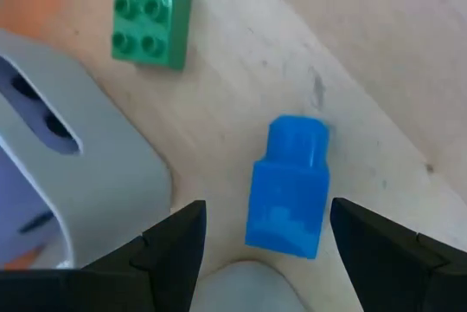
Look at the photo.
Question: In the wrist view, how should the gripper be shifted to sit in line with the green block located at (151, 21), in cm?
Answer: Translate 5.3 cm to the left and 7.1 cm up.

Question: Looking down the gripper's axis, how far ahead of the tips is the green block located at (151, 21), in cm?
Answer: 4.9 cm.

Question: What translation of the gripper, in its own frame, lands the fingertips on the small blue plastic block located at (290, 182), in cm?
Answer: 0.9 cm to the right, 0.8 cm up and 0.7 cm forward in the gripper frame.

